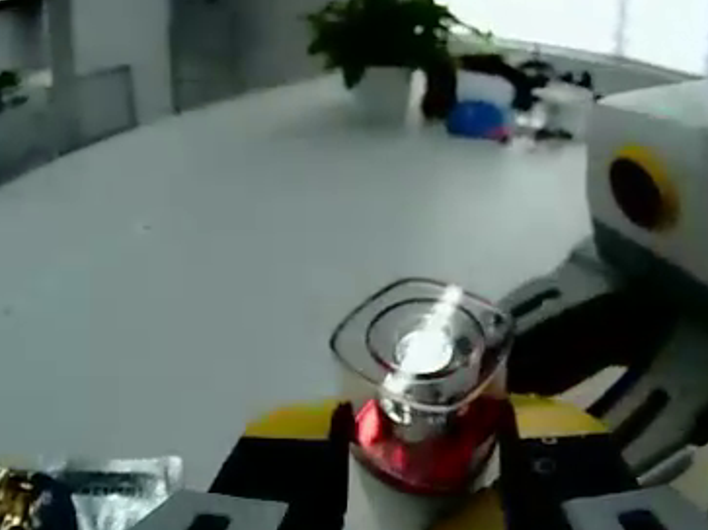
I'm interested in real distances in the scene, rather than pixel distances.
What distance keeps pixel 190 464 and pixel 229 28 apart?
3139 millimetres

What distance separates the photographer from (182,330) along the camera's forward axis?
34.1 cm

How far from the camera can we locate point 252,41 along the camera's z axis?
259.4 centimetres

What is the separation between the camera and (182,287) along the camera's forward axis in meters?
0.394

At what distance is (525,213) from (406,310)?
1.477 feet

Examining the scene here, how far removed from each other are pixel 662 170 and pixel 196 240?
47.0 cm

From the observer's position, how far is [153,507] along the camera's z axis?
201 millimetres

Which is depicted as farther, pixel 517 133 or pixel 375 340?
pixel 517 133

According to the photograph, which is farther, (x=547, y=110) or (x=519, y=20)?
(x=519, y=20)

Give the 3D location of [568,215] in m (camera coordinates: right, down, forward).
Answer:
(0.283, -0.063, 0.494)

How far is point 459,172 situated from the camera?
0.625m

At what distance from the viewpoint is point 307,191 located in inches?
22.60

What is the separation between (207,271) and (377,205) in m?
0.234

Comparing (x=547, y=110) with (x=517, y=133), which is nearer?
(x=517, y=133)

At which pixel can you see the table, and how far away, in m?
(137,271), 0.416 m

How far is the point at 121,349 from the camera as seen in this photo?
0.318 metres

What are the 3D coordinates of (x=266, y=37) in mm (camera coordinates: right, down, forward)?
(-659, -1548, 2530)

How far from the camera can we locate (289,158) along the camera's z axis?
696 mm
